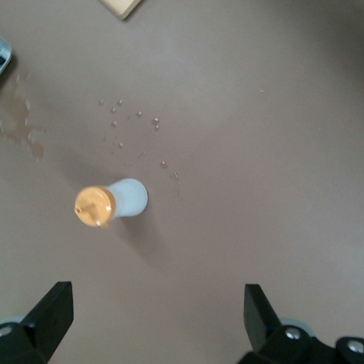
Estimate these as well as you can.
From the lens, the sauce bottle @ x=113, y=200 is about 412 millimeters away.
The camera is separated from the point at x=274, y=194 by 520 millimeters.
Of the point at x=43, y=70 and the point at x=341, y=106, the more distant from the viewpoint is the point at x=43, y=70.
